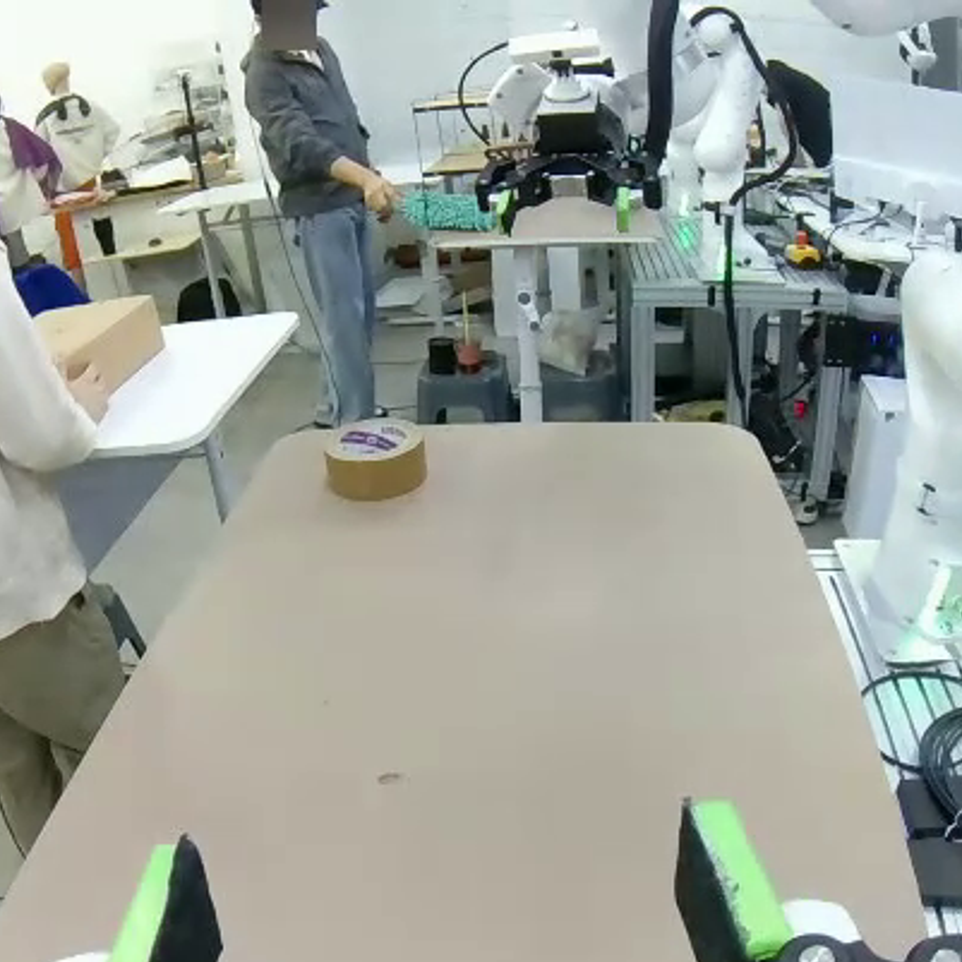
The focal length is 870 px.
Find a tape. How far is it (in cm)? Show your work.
Location: (380, 459)
Opposite edges: (325, 459), (425, 459)
Size in pixels = 425 - 325 = 100 px
Real size ≈ 11.0 cm
Distance = focal length * real size / size in pixels = 870 * 11.0 / 100 = 95.7 cm
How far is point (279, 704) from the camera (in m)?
0.678
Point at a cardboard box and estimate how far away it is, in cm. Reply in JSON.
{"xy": [101, 344], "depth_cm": 135.5}
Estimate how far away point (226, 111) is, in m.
4.518
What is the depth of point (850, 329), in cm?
203.7
